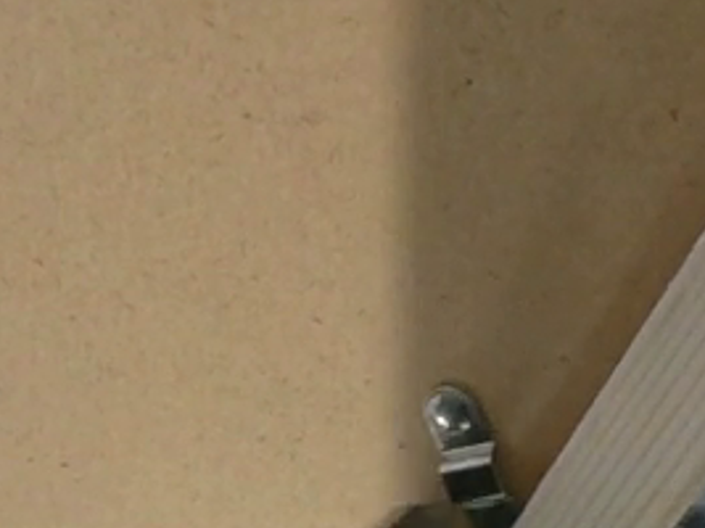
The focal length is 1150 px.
[request] Report the depth value at the point at (431, 510).
1) 0.038 m
2) 0.076 m
3) 0.019 m
4) 0.150 m
[reply] 4) 0.150 m
[request] What's the camera depth reading for the point at (331, 294)?
1) 0.095 m
2) 0.146 m
[reply] 2) 0.146 m
[request] depth from camera for the point at (162, 122)
1) 0.685 m
2) 1.478 m
3) 0.147 m
4) 0.317 m
[reply] 3) 0.147 m
[request] ok so the point at (479, 220) and the point at (56, 410), which one is further away from the camera in this shot
1) the point at (479, 220)
2) the point at (56, 410)
[reply] 2) the point at (56, 410)
